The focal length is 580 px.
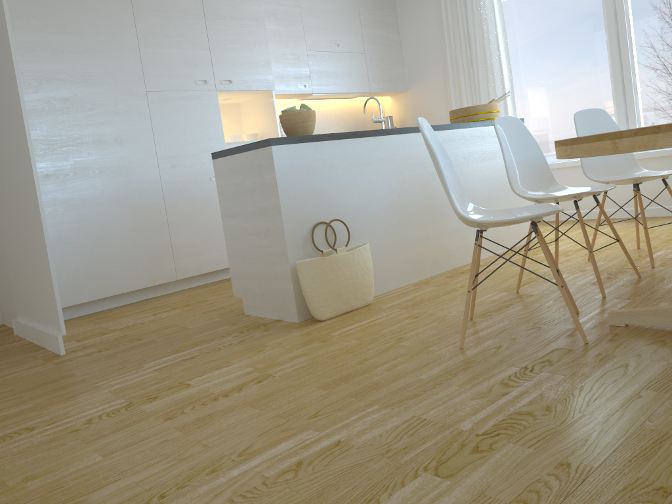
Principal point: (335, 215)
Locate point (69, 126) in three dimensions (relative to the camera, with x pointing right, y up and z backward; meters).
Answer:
(-1.84, 0.61, -4.00)

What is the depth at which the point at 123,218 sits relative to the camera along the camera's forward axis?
422 centimetres

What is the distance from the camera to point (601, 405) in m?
1.57

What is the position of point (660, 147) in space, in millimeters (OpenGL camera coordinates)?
(901, 187, -1613)

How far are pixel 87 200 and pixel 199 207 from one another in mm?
864

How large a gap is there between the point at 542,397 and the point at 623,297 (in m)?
1.14

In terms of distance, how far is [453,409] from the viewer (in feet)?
5.51

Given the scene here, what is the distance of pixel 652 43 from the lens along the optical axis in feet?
15.6

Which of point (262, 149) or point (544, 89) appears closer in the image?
point (262, 149)

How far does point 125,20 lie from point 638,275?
3.79 metres

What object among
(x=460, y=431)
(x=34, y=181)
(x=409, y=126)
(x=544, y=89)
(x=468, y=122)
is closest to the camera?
(x=460, y=431)

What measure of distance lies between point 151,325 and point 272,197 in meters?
1.15

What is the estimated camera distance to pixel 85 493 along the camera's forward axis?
1495 millimetres

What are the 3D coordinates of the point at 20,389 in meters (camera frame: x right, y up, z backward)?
(-1.36, -0.75, -2.51)

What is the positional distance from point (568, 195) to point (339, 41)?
3.84m

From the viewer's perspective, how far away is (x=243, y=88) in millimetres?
4944

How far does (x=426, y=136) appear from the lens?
7.27 feet

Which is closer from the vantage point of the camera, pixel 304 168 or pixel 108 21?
pixel 304 168

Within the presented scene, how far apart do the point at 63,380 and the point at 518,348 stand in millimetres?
1918

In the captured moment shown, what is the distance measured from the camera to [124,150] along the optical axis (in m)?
4.25

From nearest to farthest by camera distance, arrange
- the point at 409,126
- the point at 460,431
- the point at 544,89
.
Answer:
the point at 460,431
the point at 544,89
the point at 409,126

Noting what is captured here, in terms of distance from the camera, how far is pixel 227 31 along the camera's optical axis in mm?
4865

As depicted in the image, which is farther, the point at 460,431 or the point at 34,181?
the point at 34,181
